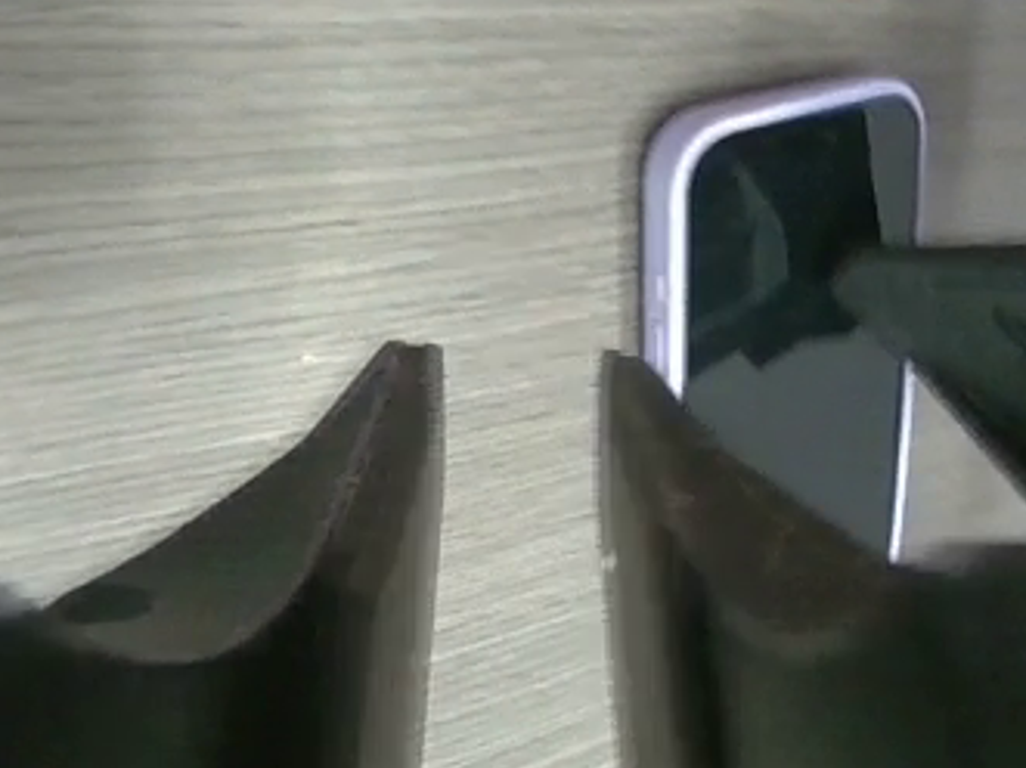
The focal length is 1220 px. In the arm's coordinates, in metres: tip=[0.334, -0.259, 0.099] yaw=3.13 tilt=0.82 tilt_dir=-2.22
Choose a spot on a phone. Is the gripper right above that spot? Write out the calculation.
Phone: at (788, 295)
Where the gripper would land: (271, 239)
Gap right in the image ~ 0.114 m
Gap up in the image ~ -0.026 m
Image right, in the arm's axes = (cos(yaw), sin(yaw)) = (cos(3.13), sin(3.13)) = (-1.000, 0.012)
Image up, in the arm's axes = (-sin(yaw), cos(yaw)) = (-0.012, -1.000)
Move = gap right * image right + gap up * image up = 0.114 * (-1.000, 0.012) + (-0.026) * (-0.012, -1.000) = (-0.114, 0.027) m
Goal = tip + move = (0.334, -0.259) + (-0.114, 0.027) = (0.220, -0.232) m
Length of the move = sqrt((-0.114)**2 + 0.027**2) = 0.117 m
Lined up (within 0.02 m)? 0.117 >= 0.02, so no
